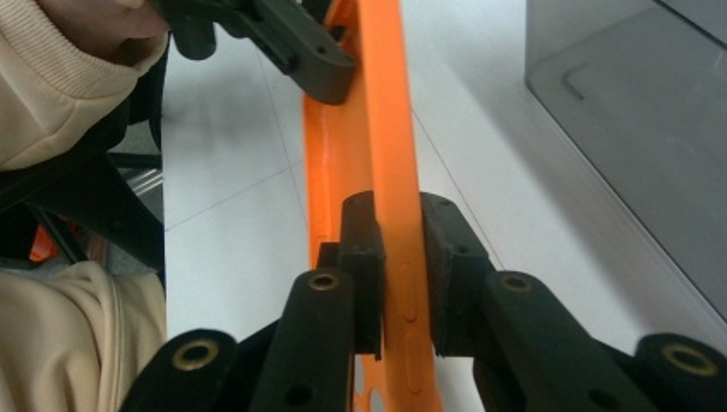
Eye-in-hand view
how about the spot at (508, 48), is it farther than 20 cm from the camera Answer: Yes
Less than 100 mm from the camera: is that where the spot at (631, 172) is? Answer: No
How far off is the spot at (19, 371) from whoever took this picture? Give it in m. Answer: Somewhere near 0.26 m.
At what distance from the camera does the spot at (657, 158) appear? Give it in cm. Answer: Looks like 14 cm.
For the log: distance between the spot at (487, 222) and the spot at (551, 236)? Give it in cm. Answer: Roughly 3 cm.
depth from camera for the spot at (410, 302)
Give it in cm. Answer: Close to 8 cm.
